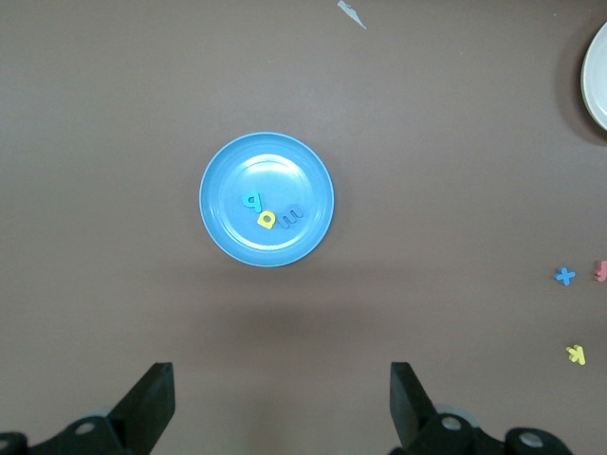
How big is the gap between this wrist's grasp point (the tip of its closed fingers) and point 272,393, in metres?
0.487

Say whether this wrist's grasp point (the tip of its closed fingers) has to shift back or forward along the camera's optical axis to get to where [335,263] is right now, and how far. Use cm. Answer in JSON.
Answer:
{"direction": "forward", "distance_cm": 41.2}

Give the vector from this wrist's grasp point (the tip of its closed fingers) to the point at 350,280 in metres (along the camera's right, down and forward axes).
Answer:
(0.080, 0.014, 0.415)

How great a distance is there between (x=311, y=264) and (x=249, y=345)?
0.166 meters

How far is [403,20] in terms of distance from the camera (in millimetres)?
530

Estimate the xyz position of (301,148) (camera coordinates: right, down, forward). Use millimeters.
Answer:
(-8, -121, 533)

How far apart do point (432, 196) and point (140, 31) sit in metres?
0.495

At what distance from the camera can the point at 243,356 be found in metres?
0.595

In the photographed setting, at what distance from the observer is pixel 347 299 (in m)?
0.583

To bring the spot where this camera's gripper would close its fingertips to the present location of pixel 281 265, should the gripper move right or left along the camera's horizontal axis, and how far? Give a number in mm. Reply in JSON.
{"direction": "left", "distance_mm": 27}

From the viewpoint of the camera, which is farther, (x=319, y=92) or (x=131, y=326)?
(x=131, y=326)

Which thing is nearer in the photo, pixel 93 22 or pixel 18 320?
pixel 93 22

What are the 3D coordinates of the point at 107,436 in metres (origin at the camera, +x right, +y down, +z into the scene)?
(-0.054, 0.056, 0.100)

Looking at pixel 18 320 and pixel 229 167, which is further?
pixel 18 320

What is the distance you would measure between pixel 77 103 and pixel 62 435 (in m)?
0.574

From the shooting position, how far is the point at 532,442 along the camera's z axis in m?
0.094

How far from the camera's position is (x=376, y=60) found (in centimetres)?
53.7

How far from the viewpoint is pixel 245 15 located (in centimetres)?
52.8

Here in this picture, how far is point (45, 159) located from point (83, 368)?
1.107 feet

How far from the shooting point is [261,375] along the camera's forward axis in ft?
1.968

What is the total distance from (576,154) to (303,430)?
0.617m

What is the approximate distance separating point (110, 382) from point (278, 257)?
0.352 metres

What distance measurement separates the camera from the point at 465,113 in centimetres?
54.7

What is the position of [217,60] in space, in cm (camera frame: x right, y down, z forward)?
(-13.0, -25.2, 53.5)

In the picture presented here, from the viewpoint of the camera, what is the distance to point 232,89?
0.541 meters
